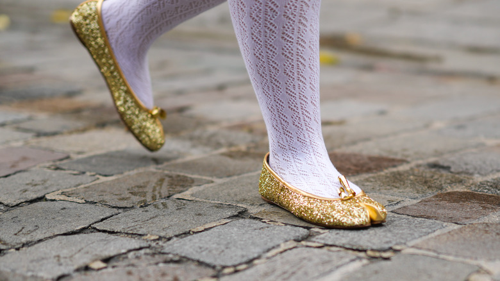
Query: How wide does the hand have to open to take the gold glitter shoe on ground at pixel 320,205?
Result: 9 centimeters
